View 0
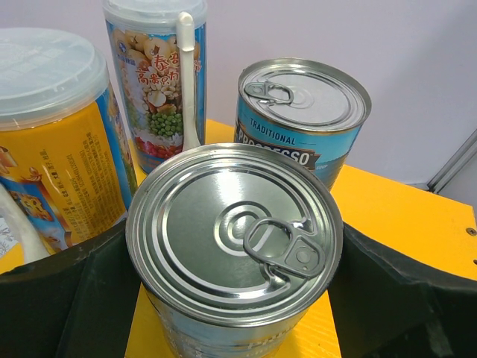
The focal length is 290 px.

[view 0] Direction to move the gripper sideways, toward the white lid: left.
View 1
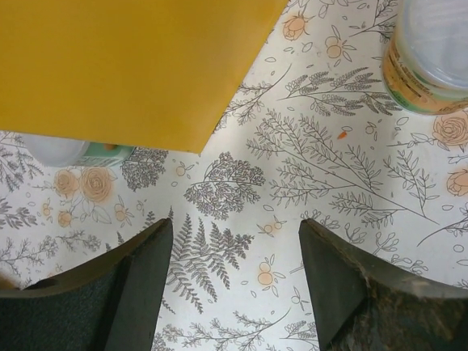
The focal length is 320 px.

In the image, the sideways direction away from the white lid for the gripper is right.
